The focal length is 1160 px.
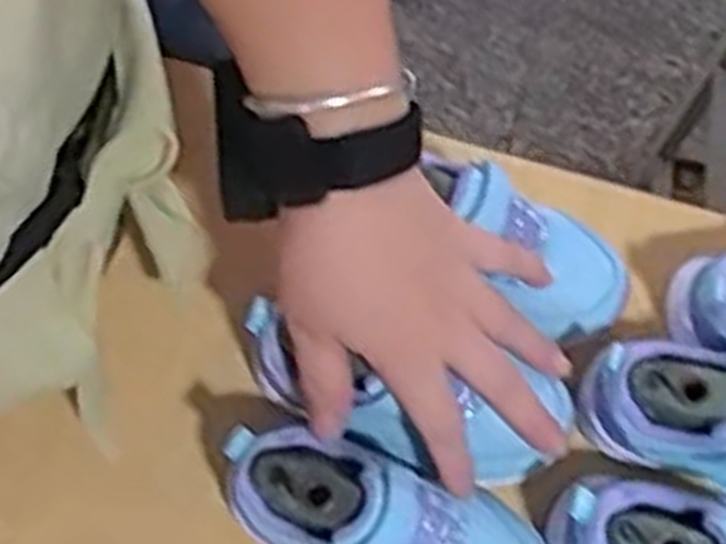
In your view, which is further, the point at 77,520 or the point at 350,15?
the point at 77,520

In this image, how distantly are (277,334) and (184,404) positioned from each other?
88 millimetres

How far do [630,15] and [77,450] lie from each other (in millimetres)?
1110

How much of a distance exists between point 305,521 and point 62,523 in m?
0.145

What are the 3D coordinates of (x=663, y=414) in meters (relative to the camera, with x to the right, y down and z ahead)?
(0.137, 0.065, 0.526)

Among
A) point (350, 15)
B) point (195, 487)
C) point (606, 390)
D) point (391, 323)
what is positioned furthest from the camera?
point (195, 487)

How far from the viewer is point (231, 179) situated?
507mm

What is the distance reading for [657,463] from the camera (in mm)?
552

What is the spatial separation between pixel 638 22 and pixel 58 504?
1.125 m

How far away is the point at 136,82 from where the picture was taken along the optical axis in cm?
47.7

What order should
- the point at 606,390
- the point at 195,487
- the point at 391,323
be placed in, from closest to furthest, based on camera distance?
the point at 391,323 < the point at 606,390 < the point at 195,487

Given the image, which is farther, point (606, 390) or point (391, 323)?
point (606, 390)

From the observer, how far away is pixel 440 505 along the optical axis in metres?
0.520

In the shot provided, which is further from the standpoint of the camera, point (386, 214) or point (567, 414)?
point (567, 414)

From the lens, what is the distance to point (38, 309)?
1.534ft

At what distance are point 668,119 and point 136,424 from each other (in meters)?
1.031

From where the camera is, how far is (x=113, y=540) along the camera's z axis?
0.586m

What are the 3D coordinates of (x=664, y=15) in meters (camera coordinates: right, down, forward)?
(0.397, -0.338, 1.493)

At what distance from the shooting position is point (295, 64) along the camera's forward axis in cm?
43.3

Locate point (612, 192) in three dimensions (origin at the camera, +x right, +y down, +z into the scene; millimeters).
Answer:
(134, -42, 611)

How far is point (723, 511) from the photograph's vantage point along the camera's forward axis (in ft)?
1.656

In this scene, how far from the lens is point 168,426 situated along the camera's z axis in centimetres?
58.6

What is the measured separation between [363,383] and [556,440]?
0.325 ft
